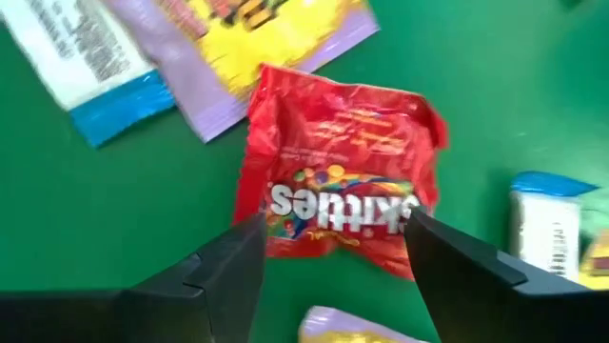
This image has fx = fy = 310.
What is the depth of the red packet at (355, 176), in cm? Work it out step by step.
Real size ≈ 7.2 cm
Edges: (244, 156), (437, 191)
Size in the image = √((437 - 244)² + (191 - 156)²) = 196 px
Depth = focal length · real size / size in the image = 310 · 7.2 / 196 = 11.4 cm
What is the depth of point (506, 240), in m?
0.133
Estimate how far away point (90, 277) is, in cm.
10.3
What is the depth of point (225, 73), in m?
0.112
